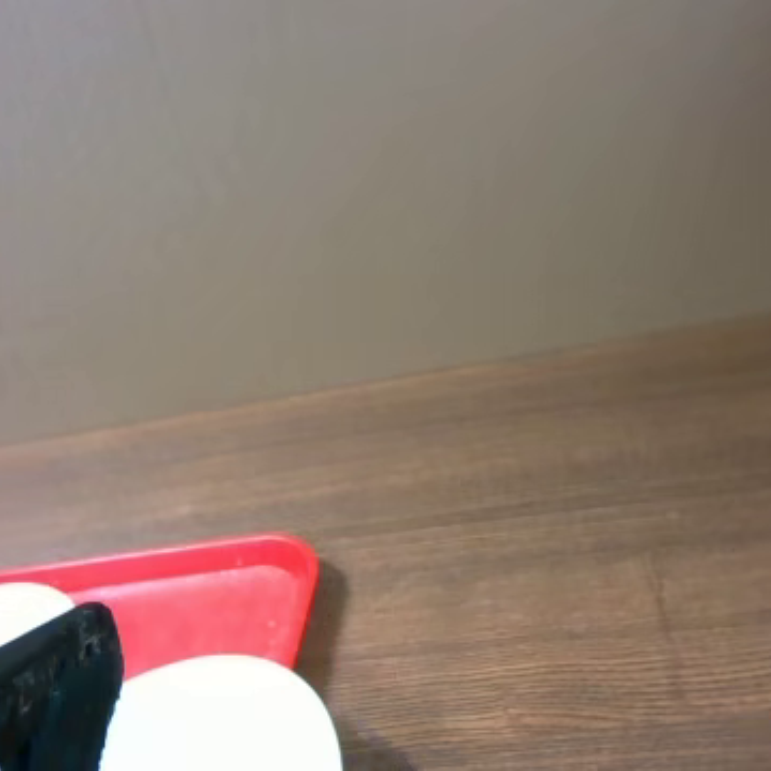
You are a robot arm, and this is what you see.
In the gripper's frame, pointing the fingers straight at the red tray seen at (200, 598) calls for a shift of 14.8 centimeters left and 20.8 centimeters down.
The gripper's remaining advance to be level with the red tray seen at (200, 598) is 23.9 centimeters.
